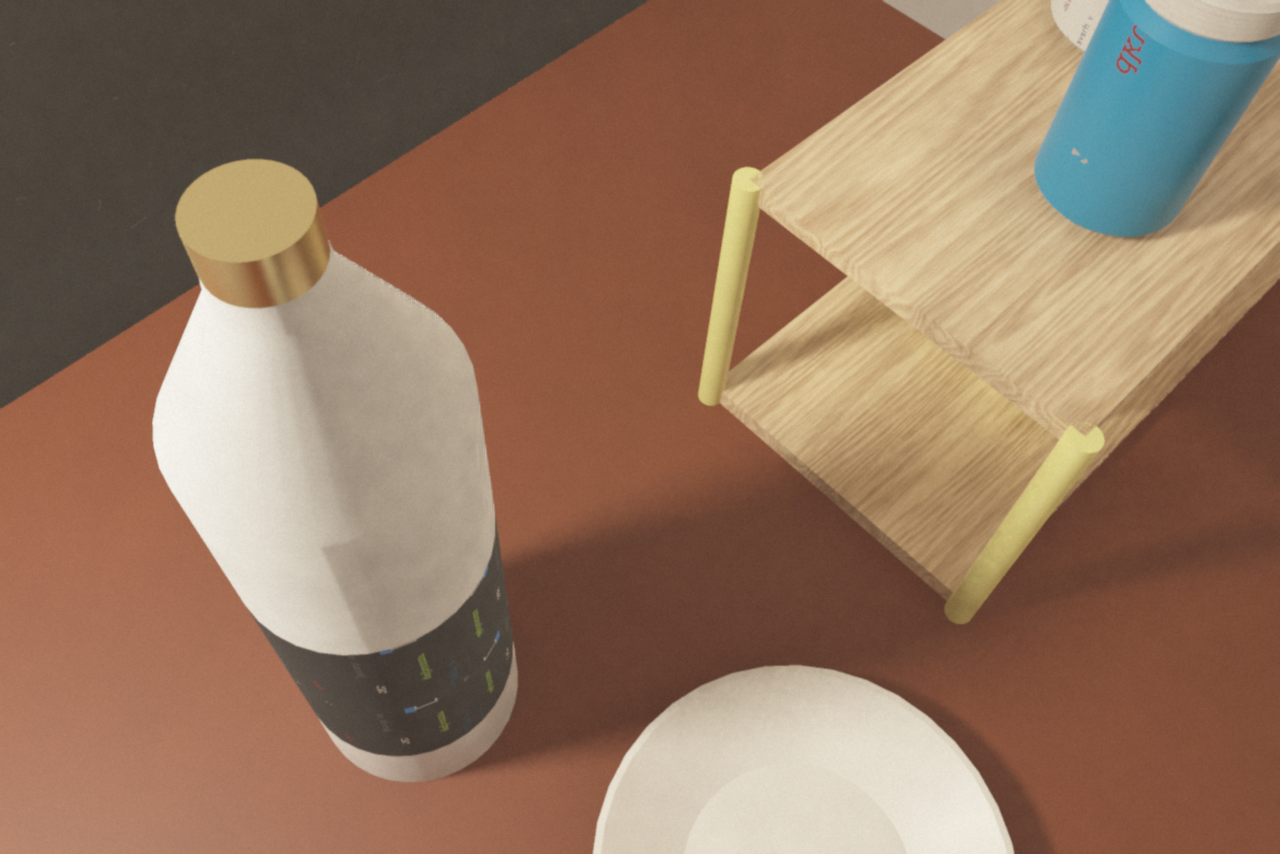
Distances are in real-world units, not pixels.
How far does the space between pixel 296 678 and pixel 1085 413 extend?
300mm

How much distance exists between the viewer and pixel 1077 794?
1.635 ft

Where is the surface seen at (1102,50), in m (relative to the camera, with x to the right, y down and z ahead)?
(0.165, -0.134, 0.404)

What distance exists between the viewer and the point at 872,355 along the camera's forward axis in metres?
0.606

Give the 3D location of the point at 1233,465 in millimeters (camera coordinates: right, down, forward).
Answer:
(310, 20, 592)

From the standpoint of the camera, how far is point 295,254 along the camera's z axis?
24.5 centimetres

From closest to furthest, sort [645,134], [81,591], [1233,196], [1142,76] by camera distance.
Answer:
1. [1142,76]
2. [1233,196]
3. [81,591]
4. [645,134]

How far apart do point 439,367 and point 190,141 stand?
0.427 m

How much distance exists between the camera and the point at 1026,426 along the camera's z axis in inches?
23.09

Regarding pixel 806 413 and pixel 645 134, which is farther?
pixel 645 134

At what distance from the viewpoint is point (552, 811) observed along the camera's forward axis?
485 mm

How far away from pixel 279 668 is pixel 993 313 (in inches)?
13.55

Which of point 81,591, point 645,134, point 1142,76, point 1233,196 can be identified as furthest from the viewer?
point 645,134

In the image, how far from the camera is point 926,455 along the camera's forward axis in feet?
1.885

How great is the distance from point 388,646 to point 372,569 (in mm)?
55

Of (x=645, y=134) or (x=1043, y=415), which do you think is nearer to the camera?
(x=1043, y=415)

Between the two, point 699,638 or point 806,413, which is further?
point 806,413

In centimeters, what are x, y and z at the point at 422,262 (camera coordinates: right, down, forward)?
(-12.3, -9.3, 63.9)

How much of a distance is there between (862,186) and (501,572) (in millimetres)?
214

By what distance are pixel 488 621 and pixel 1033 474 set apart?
1.007 feet

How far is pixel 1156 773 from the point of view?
0.505 meters

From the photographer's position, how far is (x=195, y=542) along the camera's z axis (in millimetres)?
543

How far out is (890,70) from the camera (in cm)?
74.1
